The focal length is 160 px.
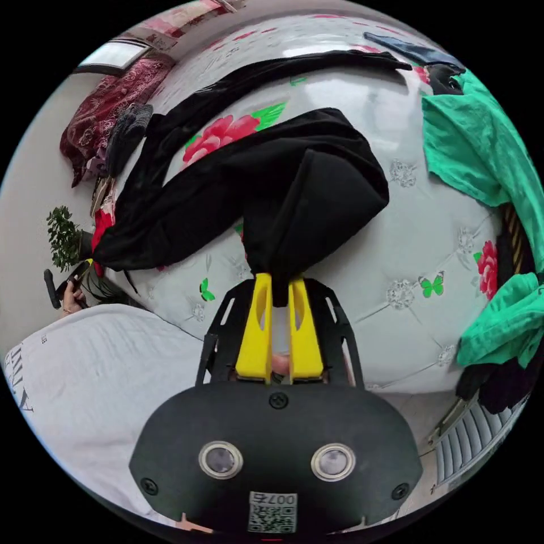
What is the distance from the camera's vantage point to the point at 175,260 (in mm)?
299

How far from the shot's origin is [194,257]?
0.28m

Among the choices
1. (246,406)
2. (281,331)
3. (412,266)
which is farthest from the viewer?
(281,331)

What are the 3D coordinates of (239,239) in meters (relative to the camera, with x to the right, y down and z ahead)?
(-0.052, -0.058, 0.242)

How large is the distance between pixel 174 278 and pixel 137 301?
10.60 inches

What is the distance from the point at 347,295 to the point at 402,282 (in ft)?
0.24

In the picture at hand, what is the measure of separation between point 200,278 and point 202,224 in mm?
99

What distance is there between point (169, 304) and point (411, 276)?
0.46 m

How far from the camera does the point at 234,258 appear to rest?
0.25 metres

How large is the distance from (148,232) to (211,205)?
8.57 inches

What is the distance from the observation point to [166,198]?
262mm

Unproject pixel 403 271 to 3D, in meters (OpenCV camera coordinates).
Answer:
(0.160, -0.008, 0.155)

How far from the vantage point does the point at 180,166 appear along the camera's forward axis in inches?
11.59

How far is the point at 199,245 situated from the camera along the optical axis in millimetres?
271

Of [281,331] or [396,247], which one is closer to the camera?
[396,247]

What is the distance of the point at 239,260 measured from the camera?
0.24 meters

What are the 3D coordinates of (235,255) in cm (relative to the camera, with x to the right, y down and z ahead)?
(-5.9, -3.5, 24.6)

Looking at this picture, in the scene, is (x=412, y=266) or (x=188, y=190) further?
(x=188, y=190)

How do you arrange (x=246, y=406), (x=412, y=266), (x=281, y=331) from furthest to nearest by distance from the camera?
(x=281, y=331) > (x=412, y=266) > (x=246, y=406)

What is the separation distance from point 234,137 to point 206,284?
28.5 cm

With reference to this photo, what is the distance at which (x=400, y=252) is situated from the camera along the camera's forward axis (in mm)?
155

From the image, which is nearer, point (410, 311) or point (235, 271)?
point (410, 311)

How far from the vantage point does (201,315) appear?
0.29 metres
